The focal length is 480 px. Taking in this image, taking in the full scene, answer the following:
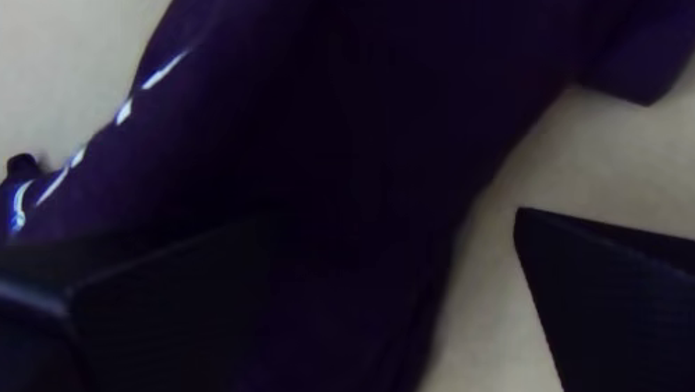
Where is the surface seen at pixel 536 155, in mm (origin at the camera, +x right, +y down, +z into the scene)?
(57, -11, 136)

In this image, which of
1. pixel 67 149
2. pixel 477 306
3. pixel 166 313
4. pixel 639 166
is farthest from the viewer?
pixel 67 149

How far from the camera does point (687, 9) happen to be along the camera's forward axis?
8.7 centimetres

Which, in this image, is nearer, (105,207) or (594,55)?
(105,207)

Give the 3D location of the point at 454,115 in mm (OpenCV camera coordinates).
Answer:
(25, -19, 109)

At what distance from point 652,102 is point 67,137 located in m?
0.312

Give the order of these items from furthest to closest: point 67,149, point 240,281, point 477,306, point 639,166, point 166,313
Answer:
1. point 67,149
2. point 477,306
3. point 639,166
4. point 240,281
5. point 166,313

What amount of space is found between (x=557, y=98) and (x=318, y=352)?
101mm

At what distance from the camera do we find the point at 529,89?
0.106m

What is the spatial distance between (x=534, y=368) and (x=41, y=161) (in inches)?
13.03

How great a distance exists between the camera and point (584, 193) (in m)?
0.130

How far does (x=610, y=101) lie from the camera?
12.3cm

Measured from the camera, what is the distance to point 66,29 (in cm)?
27.2

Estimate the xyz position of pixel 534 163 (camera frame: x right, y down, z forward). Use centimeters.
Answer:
(5.6, -0.8, 13.7)

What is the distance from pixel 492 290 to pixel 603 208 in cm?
4.4

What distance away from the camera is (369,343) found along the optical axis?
0.133 meters

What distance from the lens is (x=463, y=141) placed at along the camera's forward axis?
111 mm

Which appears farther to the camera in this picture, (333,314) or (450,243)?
(450,243)

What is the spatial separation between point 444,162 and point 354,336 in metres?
0.055

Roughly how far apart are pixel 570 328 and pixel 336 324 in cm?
6.6

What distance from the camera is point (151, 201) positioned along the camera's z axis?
76 mm

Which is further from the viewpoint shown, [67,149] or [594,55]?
[67,149]

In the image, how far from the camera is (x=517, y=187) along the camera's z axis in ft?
0.460
